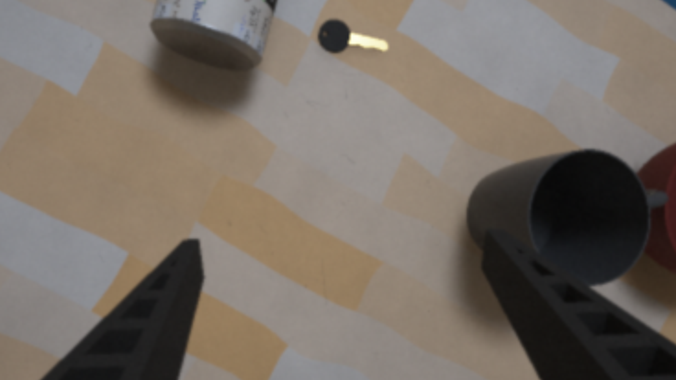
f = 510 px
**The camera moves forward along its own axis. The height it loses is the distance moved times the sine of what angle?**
77°.

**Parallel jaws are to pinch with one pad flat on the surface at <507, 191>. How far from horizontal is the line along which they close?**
2°.

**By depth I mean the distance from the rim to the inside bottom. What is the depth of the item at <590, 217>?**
8.8 cm.

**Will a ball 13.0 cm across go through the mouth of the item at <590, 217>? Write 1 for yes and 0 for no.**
0

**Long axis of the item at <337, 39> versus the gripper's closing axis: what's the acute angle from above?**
2°.

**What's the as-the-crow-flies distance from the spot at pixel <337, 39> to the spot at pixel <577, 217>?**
22.9 cm.

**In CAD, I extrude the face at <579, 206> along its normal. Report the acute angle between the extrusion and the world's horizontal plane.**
5°.

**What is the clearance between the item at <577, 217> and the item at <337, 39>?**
12.6 cm.

